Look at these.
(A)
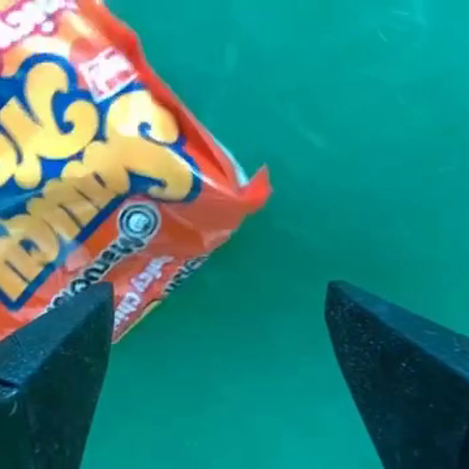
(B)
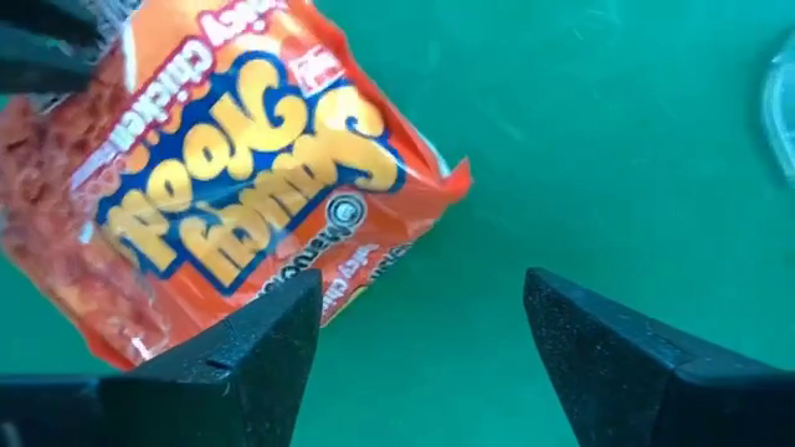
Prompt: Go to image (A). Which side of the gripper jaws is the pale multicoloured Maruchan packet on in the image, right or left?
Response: Left

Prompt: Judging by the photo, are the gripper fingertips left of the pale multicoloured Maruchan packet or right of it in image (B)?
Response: Right

